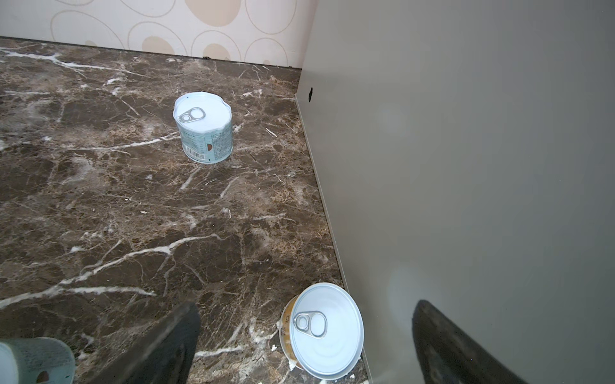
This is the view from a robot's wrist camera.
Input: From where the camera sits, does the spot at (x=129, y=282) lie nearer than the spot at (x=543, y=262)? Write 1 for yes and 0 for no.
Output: 0
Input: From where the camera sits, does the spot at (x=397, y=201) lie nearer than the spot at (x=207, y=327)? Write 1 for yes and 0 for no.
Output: 1
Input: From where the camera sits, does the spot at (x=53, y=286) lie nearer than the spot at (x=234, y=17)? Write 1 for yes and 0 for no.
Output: 1
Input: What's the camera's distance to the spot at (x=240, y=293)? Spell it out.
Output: Twenty-six centimetres.
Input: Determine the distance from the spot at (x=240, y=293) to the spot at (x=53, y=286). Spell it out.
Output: Eighteen centimetres.
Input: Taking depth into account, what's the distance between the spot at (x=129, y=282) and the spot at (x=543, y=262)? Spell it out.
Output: Thirty-four centimetres.
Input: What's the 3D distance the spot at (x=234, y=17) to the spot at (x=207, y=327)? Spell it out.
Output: Fifty-one centimetres.
